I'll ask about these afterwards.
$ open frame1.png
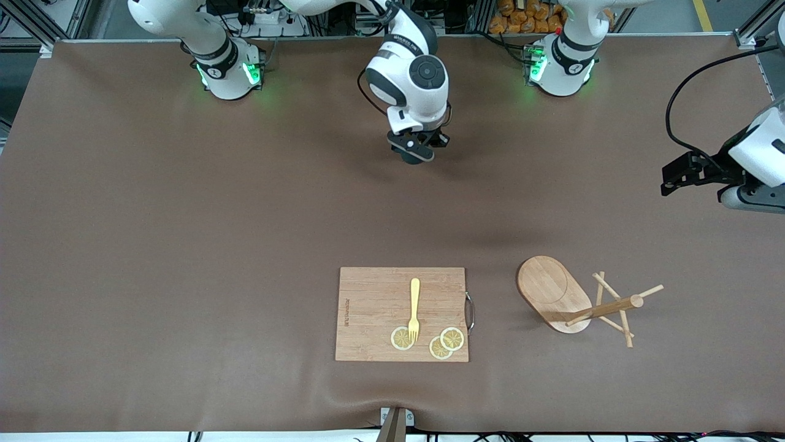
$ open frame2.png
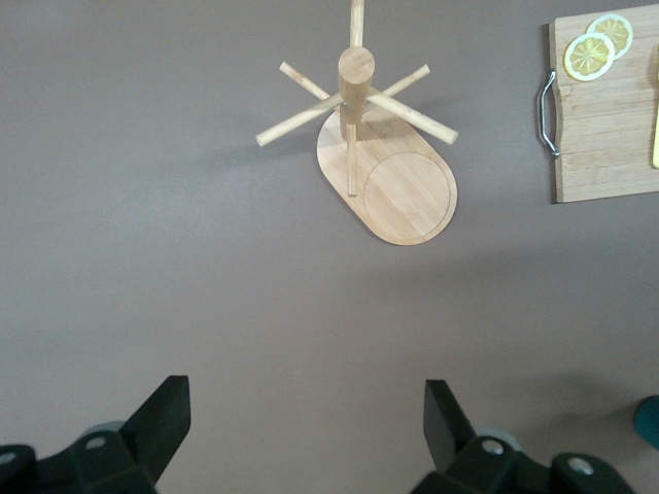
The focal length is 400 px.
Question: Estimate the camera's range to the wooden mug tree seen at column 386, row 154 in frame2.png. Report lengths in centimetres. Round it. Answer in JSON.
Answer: {"answer_cm": 55}

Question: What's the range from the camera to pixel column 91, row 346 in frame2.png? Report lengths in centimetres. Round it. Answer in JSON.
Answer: {"answer_cm": 60}

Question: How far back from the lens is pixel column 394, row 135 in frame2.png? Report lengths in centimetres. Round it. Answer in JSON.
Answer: {"answer_cm": 54}

